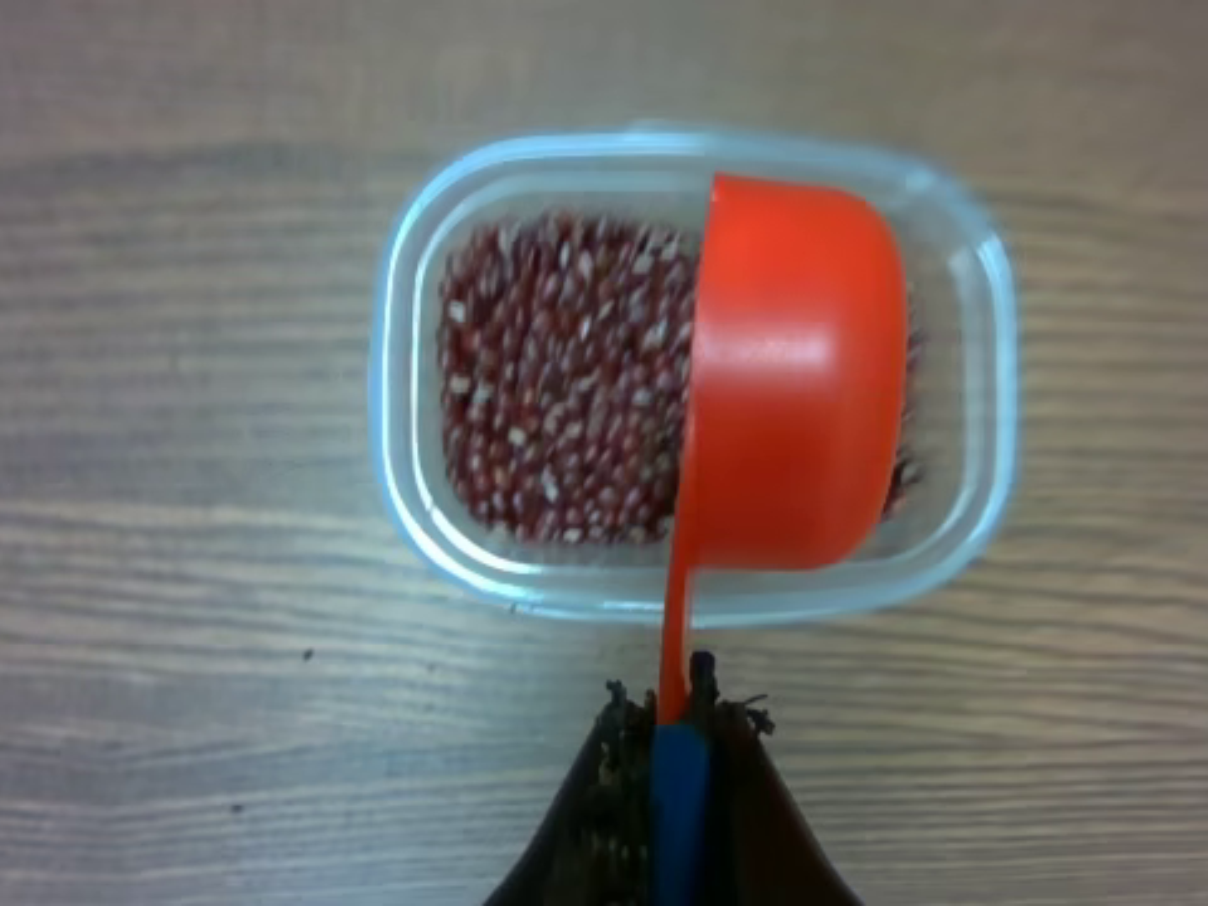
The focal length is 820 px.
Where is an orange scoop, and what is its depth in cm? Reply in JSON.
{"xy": [796, 378], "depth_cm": 9.9}
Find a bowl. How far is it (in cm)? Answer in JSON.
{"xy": [640, 172], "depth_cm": 20.2}
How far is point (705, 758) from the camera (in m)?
0.076
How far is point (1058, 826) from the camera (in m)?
0.279
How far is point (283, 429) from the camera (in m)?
0.258
